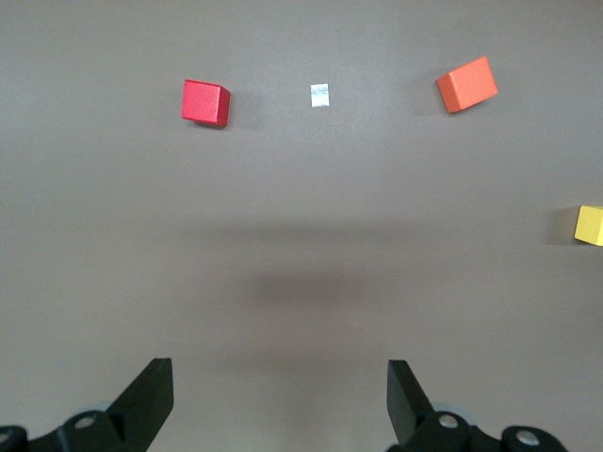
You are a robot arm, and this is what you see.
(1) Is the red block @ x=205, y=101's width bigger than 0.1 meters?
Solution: nope
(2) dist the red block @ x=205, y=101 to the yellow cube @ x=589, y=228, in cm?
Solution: 56.0
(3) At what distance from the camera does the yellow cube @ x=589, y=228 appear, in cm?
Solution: 51.4
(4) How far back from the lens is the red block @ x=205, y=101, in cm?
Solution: 47.6
